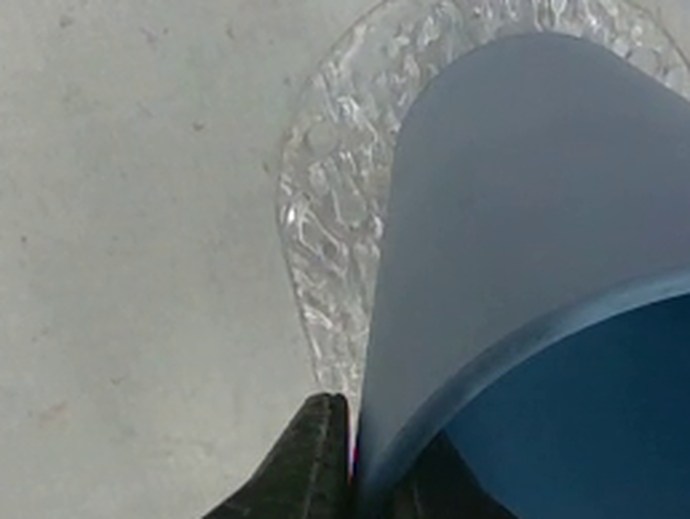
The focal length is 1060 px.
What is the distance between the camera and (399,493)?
10.6cm

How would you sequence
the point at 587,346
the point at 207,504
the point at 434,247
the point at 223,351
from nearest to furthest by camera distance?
1. the point at 434,247
2. the point at 587,346
3. the point at 223,351
4. the point at 207,504

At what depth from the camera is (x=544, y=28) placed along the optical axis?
10.37 inches

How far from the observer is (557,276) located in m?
0.109

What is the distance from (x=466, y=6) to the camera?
26.0 cm

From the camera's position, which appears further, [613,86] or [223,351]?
[223,351]

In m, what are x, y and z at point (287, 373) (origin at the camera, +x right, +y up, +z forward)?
(-0.016, -0.032, 0.300)

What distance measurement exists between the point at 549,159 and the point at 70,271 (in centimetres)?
17.0

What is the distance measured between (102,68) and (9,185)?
0.130 ft

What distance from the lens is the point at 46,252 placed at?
10.99 inches

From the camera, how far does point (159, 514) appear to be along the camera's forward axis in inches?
12.51

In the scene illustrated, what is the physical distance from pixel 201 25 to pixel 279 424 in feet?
0.383

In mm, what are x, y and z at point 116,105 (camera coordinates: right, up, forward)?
(-56, 38, 264)

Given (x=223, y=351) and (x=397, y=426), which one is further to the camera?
(x=223, y=351)

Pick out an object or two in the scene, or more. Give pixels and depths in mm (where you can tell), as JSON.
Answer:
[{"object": "bubbly clear mat", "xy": [338, 161]}, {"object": "blue cup", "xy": [656, 263], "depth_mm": 103}]

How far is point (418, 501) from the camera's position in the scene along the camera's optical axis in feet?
0.330

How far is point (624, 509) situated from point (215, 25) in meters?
0.150

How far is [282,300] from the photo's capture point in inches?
11.45
